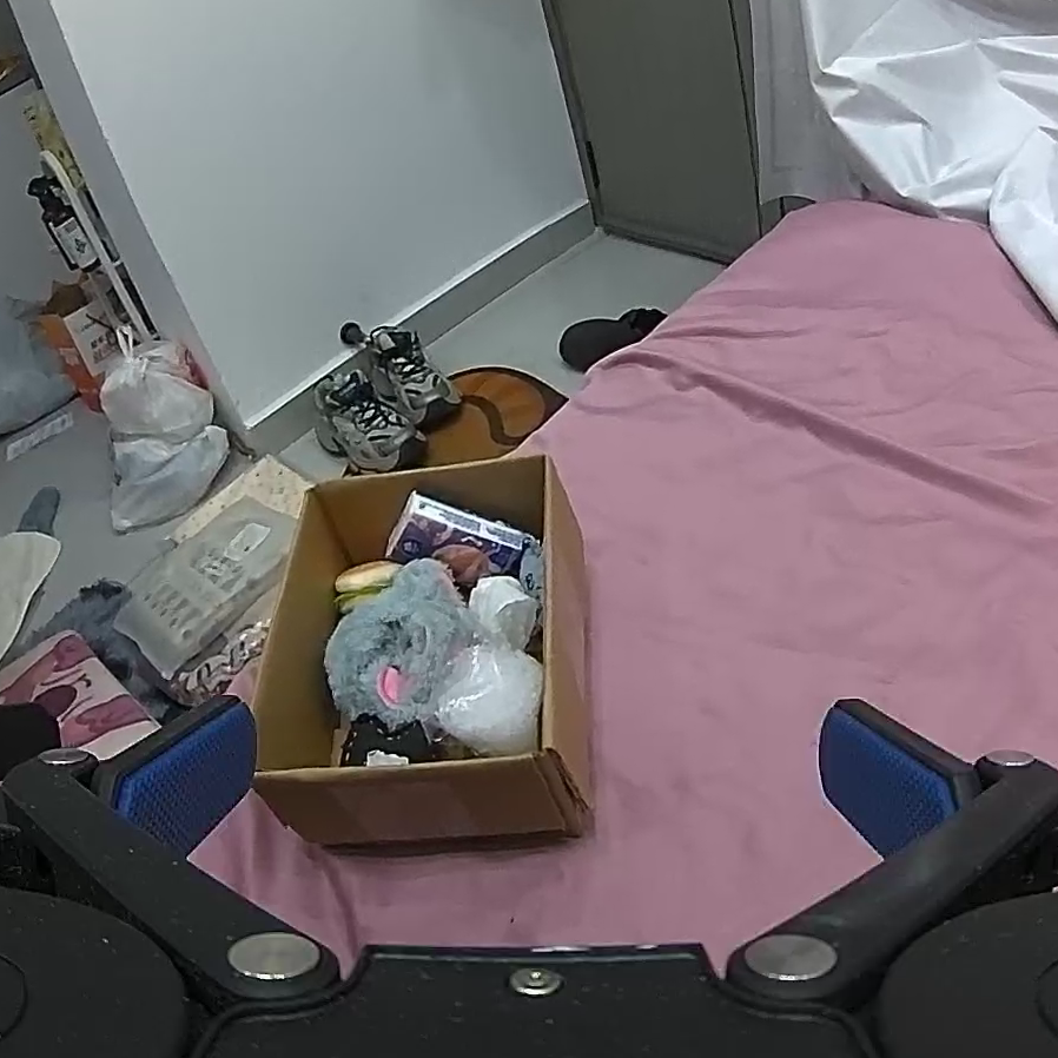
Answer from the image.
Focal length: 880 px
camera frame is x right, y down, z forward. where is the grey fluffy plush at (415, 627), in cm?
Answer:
(-6.3, 7.3, 46.8)
